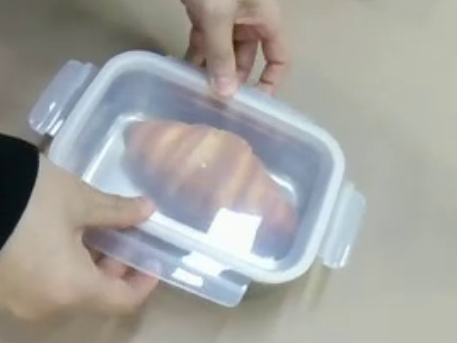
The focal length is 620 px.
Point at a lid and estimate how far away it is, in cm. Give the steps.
Position in the image: (239, 173)
Edges: (33, 113), (352, 244)
Apparent size = √((352 − 33)² + (244 − 113)²) = 345 px
Actual size ≈ 25.2 cm
Depth = focal length × actual size / apparent size = 620 × 25.2 / 345 = 45.3 cm
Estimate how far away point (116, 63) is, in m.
0.434
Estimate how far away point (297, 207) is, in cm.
46.3
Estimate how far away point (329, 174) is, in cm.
44.5
